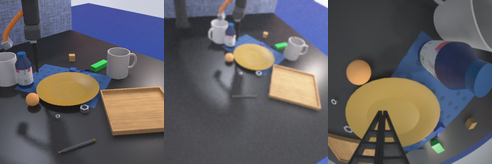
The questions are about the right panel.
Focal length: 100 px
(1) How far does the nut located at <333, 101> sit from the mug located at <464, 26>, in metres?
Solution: About 0.282 metres.
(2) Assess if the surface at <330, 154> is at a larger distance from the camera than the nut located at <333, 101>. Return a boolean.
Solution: true
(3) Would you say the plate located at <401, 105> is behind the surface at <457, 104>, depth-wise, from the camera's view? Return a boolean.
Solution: false
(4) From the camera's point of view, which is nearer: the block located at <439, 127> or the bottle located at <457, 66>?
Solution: The bottle.
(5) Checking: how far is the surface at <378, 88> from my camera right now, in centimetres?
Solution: The camera is 18.0 centimetres from the surface at <378, 88>.
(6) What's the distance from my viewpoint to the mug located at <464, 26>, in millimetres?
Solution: 95 millimetres or so.
